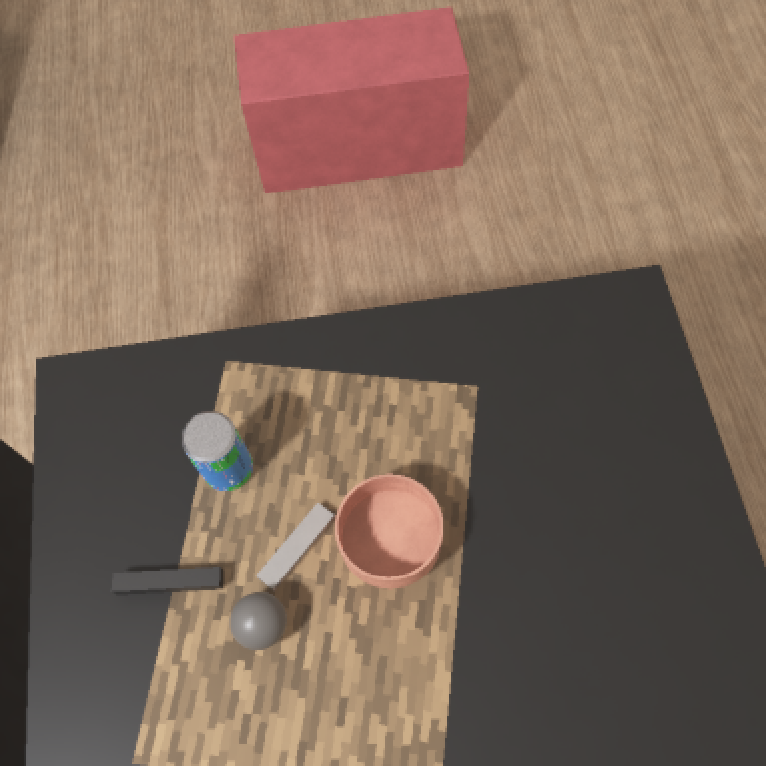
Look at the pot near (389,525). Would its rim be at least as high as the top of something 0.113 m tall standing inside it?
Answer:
no
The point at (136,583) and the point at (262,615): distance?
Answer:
~0.177 m
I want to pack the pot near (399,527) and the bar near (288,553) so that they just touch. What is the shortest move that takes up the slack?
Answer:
~0.011 m
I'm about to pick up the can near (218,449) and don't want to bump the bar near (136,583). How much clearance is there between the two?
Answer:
~0.103 m
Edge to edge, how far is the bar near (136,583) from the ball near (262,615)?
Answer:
~0.036 m
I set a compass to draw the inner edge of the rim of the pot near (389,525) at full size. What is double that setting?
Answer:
~0.124 m
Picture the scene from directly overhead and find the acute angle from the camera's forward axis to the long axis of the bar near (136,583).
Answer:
~87 deg
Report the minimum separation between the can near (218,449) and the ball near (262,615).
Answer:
~0.146 m
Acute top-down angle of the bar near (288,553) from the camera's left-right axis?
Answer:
~52 deg
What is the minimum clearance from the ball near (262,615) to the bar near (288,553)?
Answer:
~0.014 m
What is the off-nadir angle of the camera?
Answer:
~25 deg
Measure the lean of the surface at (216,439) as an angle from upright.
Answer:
~89 deg
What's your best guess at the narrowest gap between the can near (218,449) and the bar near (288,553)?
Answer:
~0.095 m
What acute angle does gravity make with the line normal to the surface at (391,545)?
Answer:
~0 deg
